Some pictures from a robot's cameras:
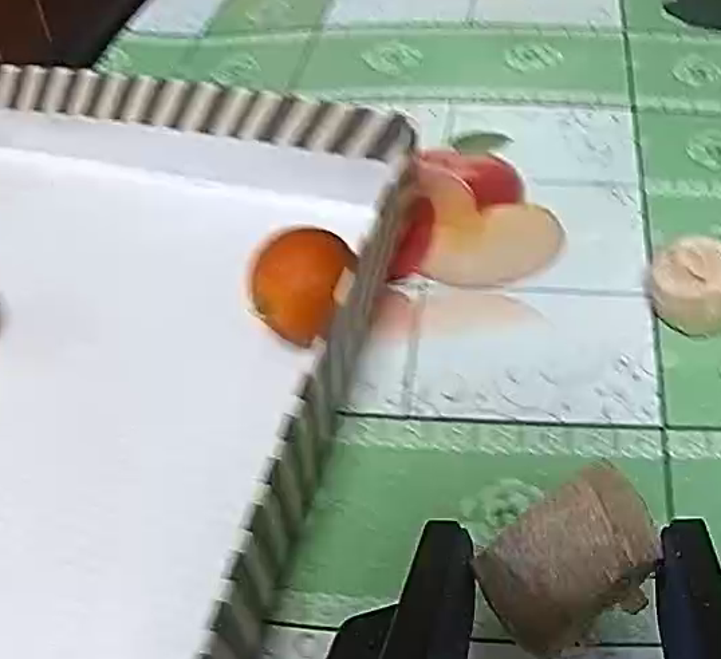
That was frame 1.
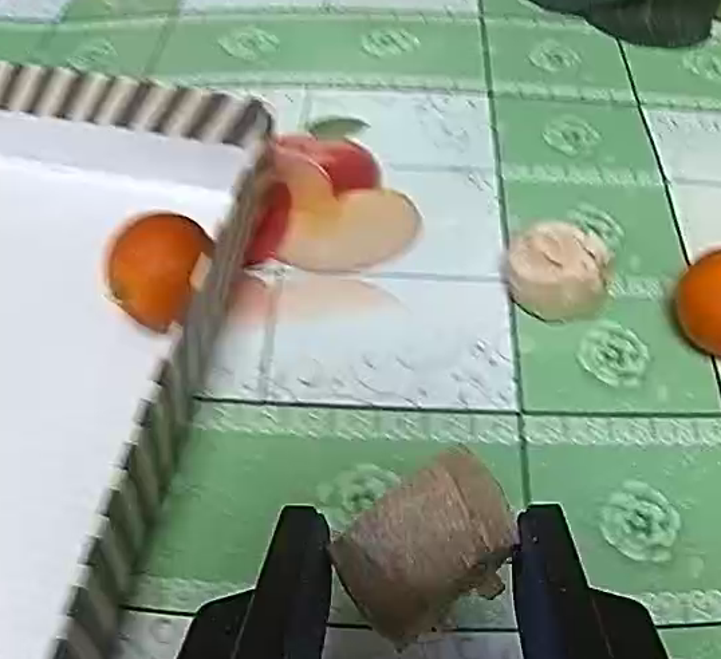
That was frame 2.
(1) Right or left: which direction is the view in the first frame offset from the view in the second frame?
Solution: Left.
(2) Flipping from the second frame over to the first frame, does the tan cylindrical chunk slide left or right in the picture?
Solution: Right.
